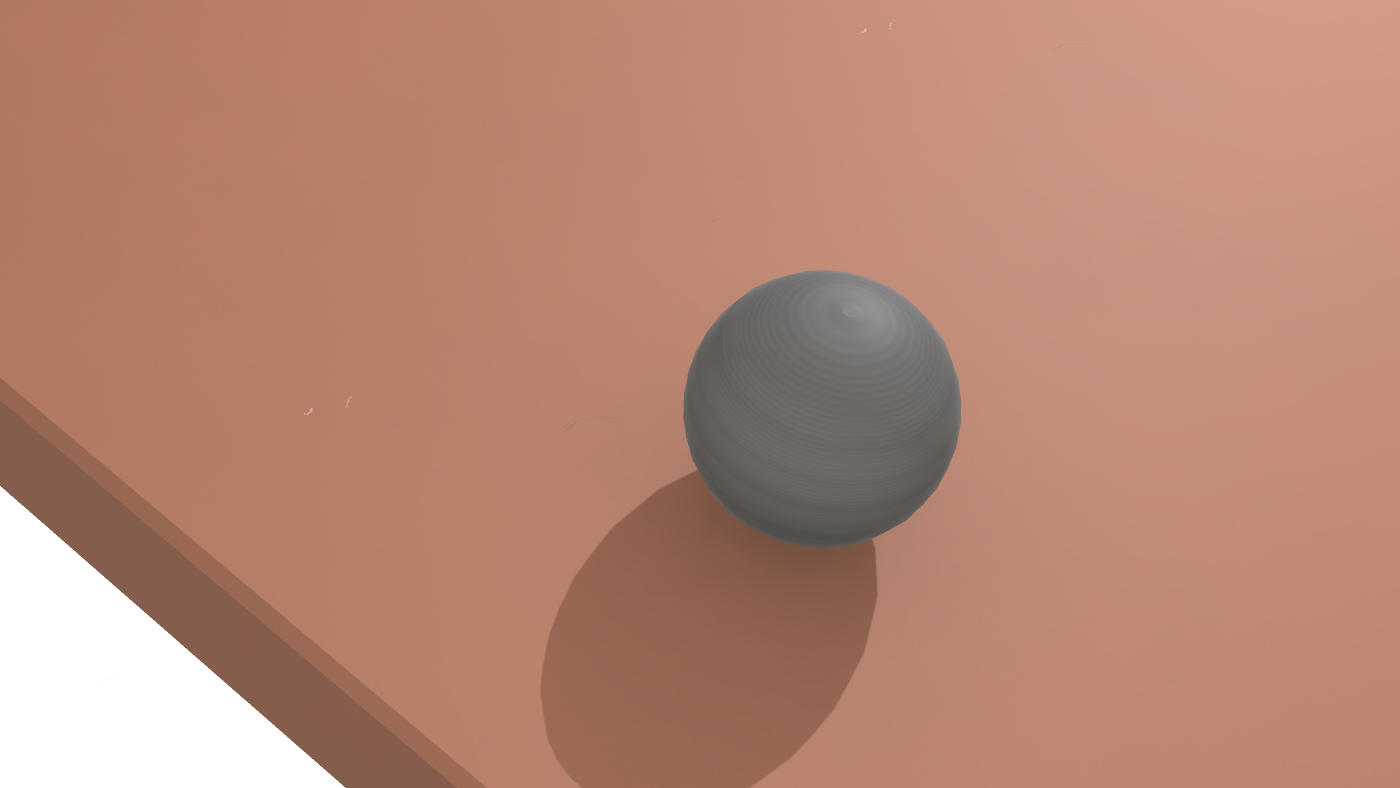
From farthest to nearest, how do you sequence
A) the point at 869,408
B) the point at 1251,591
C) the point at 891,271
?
the point at 891,271, the point at 1251,591, the point at 869,408

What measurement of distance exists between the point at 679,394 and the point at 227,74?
11.2 centimetres

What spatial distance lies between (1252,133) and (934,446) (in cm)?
15.3

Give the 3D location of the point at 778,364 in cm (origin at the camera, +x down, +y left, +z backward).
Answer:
(-0.4, -1.1, -27.1)

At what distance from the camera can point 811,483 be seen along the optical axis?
272mm

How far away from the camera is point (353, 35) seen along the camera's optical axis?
1.212 ft

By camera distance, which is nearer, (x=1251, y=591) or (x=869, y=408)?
(x=869, y=408)

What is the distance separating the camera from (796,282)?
0.923ft

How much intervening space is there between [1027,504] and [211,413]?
13.4cm

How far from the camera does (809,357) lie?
27.0 cm

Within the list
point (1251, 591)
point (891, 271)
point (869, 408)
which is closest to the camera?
point (869, 408)

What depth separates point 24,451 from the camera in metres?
0.30

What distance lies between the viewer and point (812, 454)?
270 mm

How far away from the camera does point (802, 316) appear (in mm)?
274

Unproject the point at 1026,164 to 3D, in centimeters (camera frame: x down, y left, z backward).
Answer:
(-4.6, -6.5, -37.3)

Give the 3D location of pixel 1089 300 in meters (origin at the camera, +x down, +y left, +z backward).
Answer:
(-0.017, -0.072, -0.349)

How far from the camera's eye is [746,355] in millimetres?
274

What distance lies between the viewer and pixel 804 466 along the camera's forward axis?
271mm

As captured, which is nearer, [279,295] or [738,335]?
[738,335]

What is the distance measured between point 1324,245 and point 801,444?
152 millimetres

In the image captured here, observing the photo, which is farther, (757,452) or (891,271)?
(891,271)

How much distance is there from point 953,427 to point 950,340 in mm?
57
